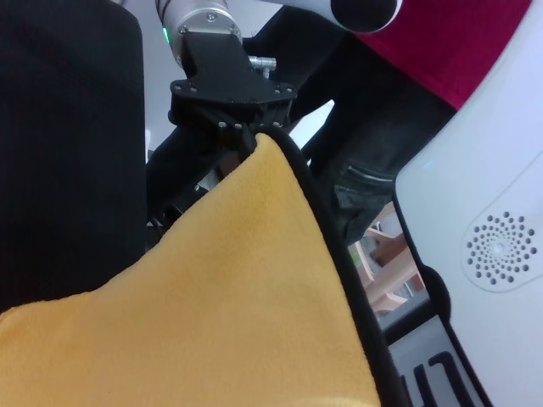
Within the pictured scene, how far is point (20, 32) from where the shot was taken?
2.039 feet

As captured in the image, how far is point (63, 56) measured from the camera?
2.102 ft

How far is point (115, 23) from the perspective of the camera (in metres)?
0.768

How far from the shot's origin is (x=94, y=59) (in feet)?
2.221

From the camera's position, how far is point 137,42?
0.764 m

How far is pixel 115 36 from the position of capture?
0.744 metres

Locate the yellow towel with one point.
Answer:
[212, 297]

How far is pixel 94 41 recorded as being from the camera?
70.2 cm
